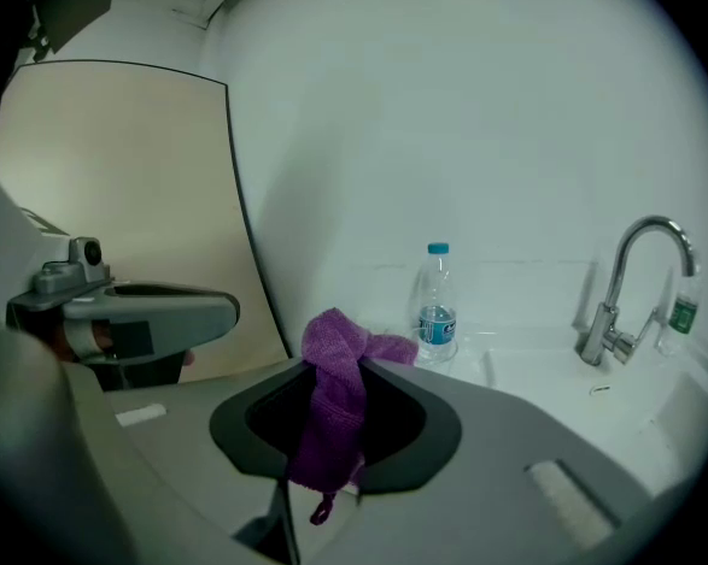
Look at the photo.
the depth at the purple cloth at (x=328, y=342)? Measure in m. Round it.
roughly 0.10m
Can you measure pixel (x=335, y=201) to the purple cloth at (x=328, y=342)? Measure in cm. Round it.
roughly 36cm
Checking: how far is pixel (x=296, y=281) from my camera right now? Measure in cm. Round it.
roughly 50cm
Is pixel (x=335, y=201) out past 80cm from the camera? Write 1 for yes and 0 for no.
0
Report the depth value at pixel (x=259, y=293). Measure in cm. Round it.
roughly 54cm
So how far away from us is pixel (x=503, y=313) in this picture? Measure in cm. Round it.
roughly 30cm
